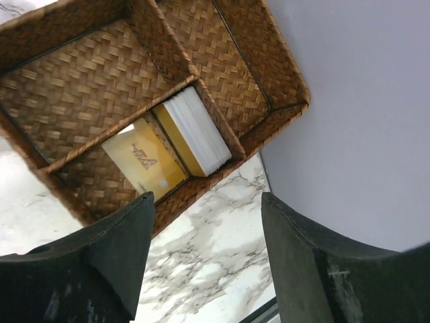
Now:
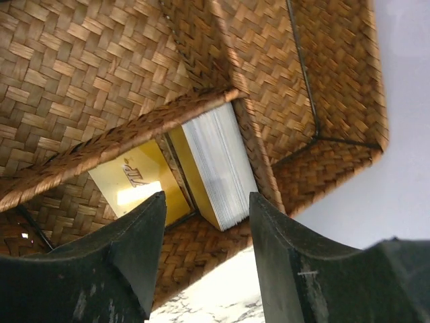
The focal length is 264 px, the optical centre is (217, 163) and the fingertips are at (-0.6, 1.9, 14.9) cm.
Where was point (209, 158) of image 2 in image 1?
[188, 126]
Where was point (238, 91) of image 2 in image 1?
[193, 75]
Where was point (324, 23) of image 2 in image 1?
[249, 30]
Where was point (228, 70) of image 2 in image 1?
[186, 66]
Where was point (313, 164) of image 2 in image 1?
[267, 126]
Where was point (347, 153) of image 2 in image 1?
[288, 112]
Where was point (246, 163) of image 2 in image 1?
[213, 125]
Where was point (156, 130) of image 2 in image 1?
[144, 107]
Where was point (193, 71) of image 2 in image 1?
[168, 77]
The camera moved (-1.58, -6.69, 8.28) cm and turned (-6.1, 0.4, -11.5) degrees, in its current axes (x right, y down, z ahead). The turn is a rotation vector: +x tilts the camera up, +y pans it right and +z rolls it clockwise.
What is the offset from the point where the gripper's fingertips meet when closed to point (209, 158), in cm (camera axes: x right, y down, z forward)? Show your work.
In image 1: (188, 126)
Lens distortion: small
Without the rotation = (188, 126) rotated by (6.1, -0.4, 11.5) degrees = (196, 92)
Disparity in y = 92 − 158 = -66 px
Pixels from centre = 92 − 163 = -71 px
Depth = (focal length × move down − pixels from centre × move ahead) / disparity = (264 × (-6.69) − (-71) × 8.28) / (-66) = (-1766.16 − (-587.88)) / (-66) = -1178.28 / (-66) = 17.9 cm
Right of the camera = (x − centre x) × depth / focal length = (209 − 217) × 17.9 / 264 = -0.5 cm
Down from the camera = (y − centre y) × depth / focal length = (158 − 163) × 17.9 / 264 = -0.3 cm
From the fingertips = (right, down, depth) − fingertips = (-0.5, -0.3, 17.9) − (-0.6, 1.9, 14.9) = (0.1, -2.2, 3.0) cm
Is that point where the fingertips would close? no
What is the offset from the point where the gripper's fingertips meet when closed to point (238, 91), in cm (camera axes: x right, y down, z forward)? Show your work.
In image 1: (193, 75)
Lens distortion: small
Without the rotation = (193, 75) rotated by (6.1, -0.4, 11.5) degrees = (212, 39)
Disparity in y = 39 − 91 = -52 px
Pixels from centre = 39 − 163 = -124 px
Depth = (focal length × move down − pixels from centre × move ahead) / disparity = (264 × (-6.69) − (-124) × 8.28) / (-52) = (-1766.16 − (-1026.72)) / (-52) = -739.44 / (-52) = 14.2 cm
Right of the camera = (x − centre x) × depth / focal length = (238 − 217) × 14.2 / 264 = 1.1 cm
Down from the camera = (y − centre y) × depth / focal length = (91 − 163) × 14.2 / 264 = -3.9 cm
From the fingertips = (right, down, depth) − fingertips = (1.1, -3.9, 14.2) − (-0.6, 1.9, 14.9) = (1.7, -5.8, -0.7) cm
Is that point where the fingertips would close? no
